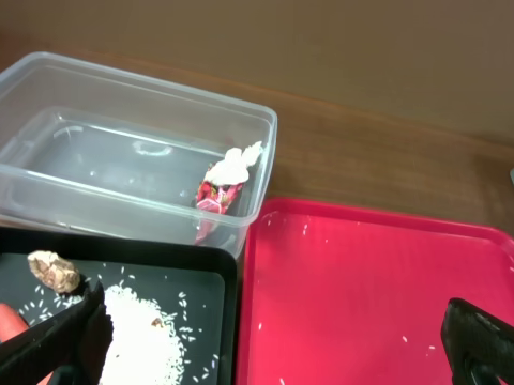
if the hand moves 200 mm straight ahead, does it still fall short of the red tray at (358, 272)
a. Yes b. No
a
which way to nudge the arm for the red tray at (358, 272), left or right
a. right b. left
a
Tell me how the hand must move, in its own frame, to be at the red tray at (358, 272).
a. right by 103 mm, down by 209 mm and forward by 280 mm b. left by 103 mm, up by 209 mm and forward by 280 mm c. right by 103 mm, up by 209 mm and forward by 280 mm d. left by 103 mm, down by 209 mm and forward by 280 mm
a
